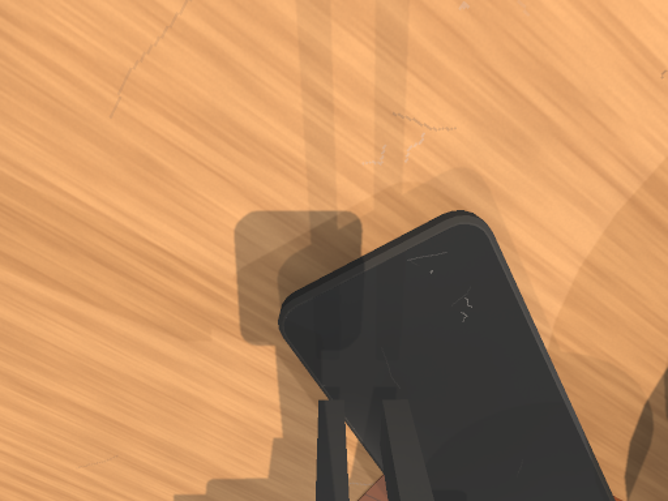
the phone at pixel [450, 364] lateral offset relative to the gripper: 2.8 cm to the right
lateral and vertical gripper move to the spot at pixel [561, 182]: 5.6 cm to the right, then 6.7 cm up
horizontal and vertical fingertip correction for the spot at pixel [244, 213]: 3.4 cm to the left, then 5.7 cm up
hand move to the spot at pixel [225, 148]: 3.8 cm to the left, then 7.6 cm up, then 2.0 cm forward
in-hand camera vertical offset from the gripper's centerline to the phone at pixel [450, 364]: 1.1 cm up
